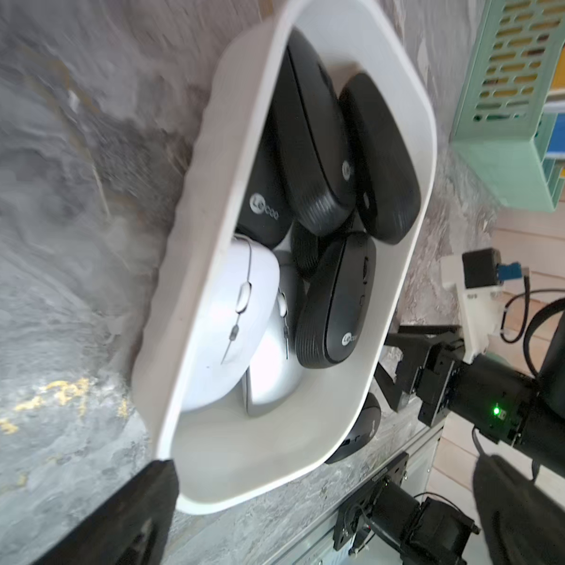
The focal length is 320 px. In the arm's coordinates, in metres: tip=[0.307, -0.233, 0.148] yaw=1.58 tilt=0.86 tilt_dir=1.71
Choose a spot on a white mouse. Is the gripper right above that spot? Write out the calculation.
White mouse: pixel (243, 297)
Going straight down, the gripper lands at: (189, 361)
Error right in the picture ~ 0.030 m
Error up in the picture ~ 0.021 m
Picture right, in the arm's axes = (cos(yaw), sin(yaw)) = (cos(1.58), sin(1.58)) = (-0.009, 1.000)
Picture up, in the arm's axes = (-sin(yaw), cos(yaw)) = (-1.000, -0.009)
Move = error right * picture right + error up * picture up = 0.030 * (-0.009, 1.000) + 0.021 * (-1.000, -0.009) = (-0.021, 0.030) m
New position = tip + move = (0.307, -0.233) + (-0.021, 0.030) = (0.286, -0.203) m
Length of the move = sqrt((-0.021)**2 + 0.030**2) = 0.037 m
Lined up (within 0.02 m)? 0.037 >= 0.02, so no
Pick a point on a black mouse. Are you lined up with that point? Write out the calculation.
Black mouse: pixel (362, 432)
Going straight down, the gripper lands at: (189, 361)
Error right in the picture ~ 0.177 m
Error up in the picture ~ -0.183 m
Picture right, in the arm's axes = (cos(yaw), sin(yaw)) = (cos(1.58), sin(1.58)) = (-0.009, 1.000)
Picture up, in the arm's axes = (-sin(yaw), cos(yaw)) = (-1.000, -0.009)
Move = error right * picture right + error up * picture up = 0.177 * (-0.009, 1.000) + (-0.183) * (-1.000, -0.009) = (0.181, 0.179) m
New position = tip + move = (0.307, -0.233) + (0.181, 0.179) = (0.488, -0.054) m
Length of the move = sqrt(0.181**2 + 0.179**2) = 0.255 m
Lined up (within 0.02 m)? 0.255 >= 0.02, so no
